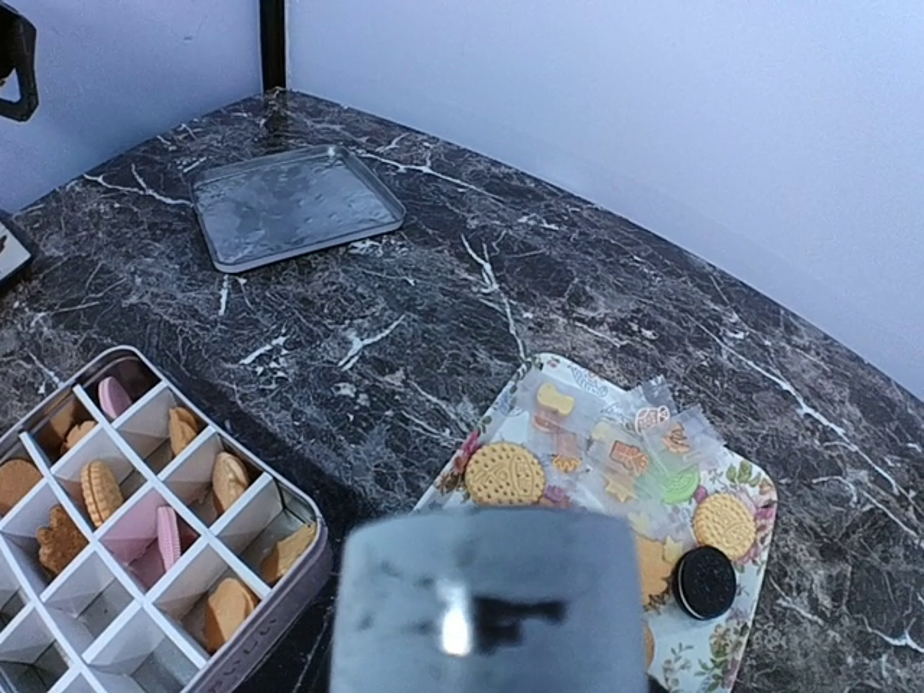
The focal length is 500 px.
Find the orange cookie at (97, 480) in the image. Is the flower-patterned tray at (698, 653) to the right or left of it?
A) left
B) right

B

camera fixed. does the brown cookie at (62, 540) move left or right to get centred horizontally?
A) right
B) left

A

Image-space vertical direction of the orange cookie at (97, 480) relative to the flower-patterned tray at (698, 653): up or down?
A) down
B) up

B

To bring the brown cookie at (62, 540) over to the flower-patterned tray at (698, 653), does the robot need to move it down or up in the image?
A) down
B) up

A

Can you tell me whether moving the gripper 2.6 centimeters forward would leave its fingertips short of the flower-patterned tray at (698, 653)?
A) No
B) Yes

B

